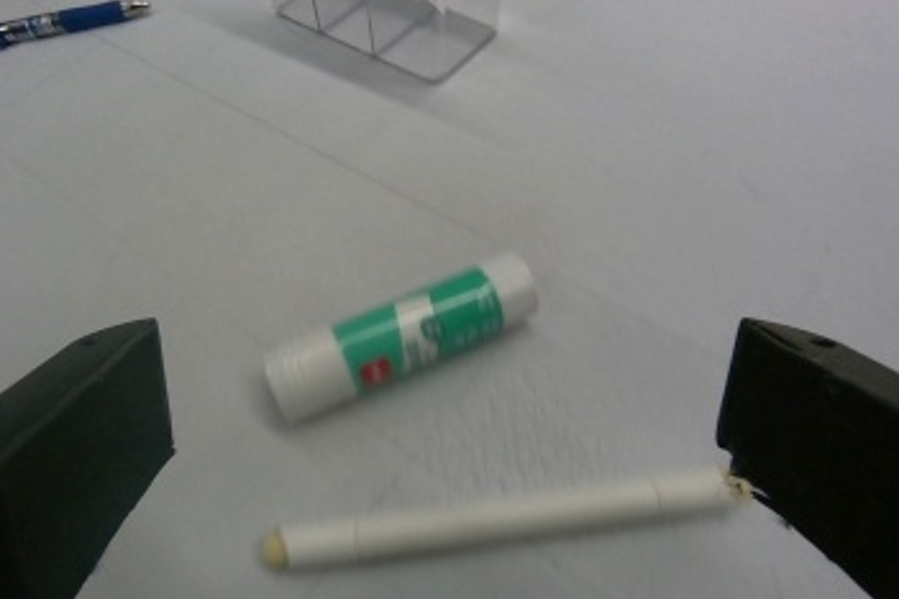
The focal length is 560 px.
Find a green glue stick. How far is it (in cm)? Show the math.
Location: (362, 351)
Edges: (271, 390), (532, 284)
Size in pixels = √((532 - 271)² + (390 - 284)²) = 282 px
Physical size ≈ 9.6 cm
Depth = focal length × physical size / size in pixels = 560 × 9.6 / 282 = 19.1 cm
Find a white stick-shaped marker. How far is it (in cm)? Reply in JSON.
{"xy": [362, 538], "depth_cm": 16.8}
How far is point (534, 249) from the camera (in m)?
0.229
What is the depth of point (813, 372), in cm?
7.3
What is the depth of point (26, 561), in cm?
5.7
